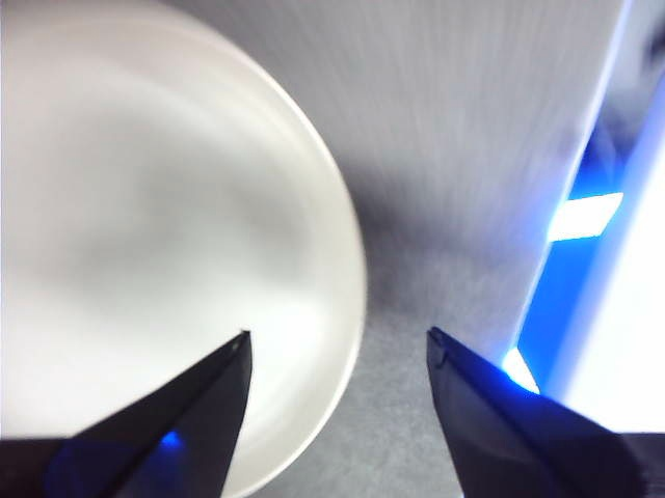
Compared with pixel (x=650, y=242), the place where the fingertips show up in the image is lower.
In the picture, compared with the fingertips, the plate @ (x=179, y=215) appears higher.
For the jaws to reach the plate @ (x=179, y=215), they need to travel 7 cm to the left, 1 cm up and 10 cm forward.
